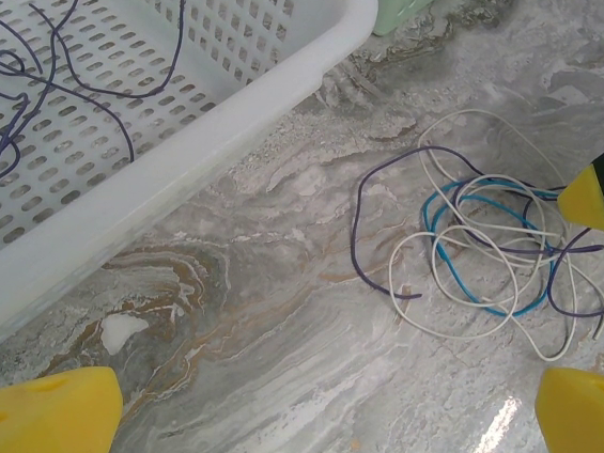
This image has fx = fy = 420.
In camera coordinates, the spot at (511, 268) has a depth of 253 millimeters.
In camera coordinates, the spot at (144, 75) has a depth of 267 millimeters.
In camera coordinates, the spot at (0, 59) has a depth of 257 millimeters.
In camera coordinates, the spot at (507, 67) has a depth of 330 millimeters.
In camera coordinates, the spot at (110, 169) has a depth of 237 millimeters.
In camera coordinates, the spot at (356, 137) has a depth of 279 millimeters.
